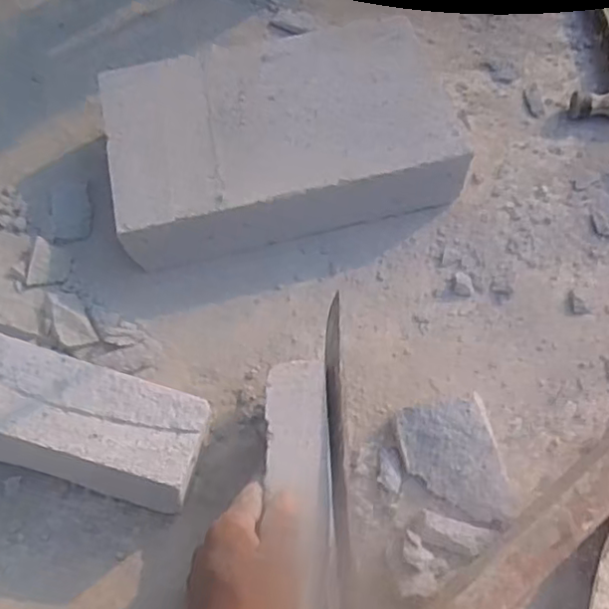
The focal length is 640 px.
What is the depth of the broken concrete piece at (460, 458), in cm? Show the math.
Edge pixels: (443, 400), (482, 522)
Physical span ≈ 10.3 cm
Span in pixels = √((482 - 443)² + (522 - 400)²) = 128 px
Distance = focal length · physical span / span in pixels = 640 · 10.3 / 128 = 51.5 cm
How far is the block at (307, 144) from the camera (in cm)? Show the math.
Edge pixels: (109, 182), (452, 104)
Physical span ≈ 35.2 cm
Span in pixels = √((452 - 109)² + (182 - 104)²) = 352 px
Distance = focal length · physical span / span in pixels = 640 · 35.2 / 352 = 64.0 cm
